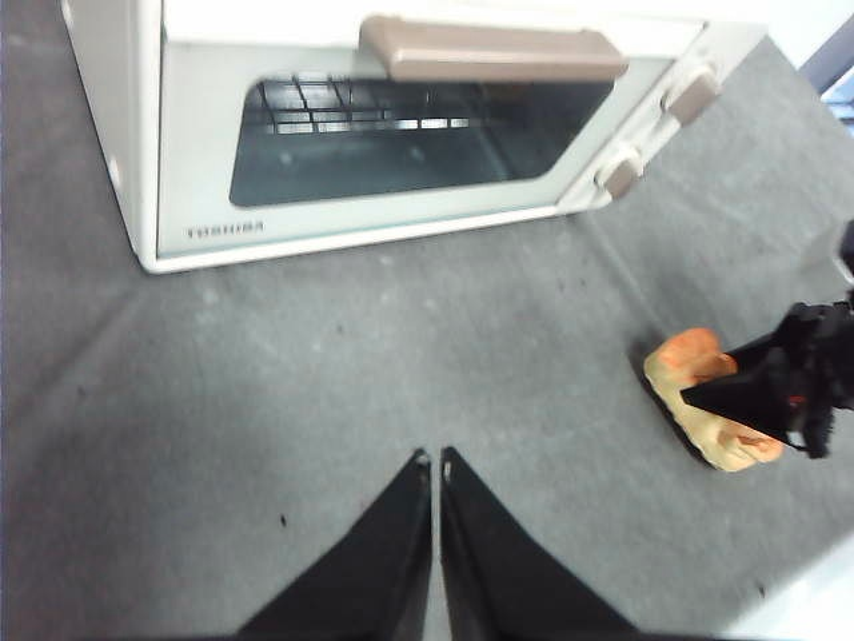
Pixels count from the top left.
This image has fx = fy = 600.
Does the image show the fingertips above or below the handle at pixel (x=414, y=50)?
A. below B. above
A
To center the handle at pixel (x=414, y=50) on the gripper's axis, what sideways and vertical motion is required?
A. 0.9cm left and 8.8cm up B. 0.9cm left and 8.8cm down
A
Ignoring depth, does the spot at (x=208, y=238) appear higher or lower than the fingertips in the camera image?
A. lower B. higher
B
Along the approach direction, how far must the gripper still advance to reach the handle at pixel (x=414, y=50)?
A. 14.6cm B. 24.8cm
A
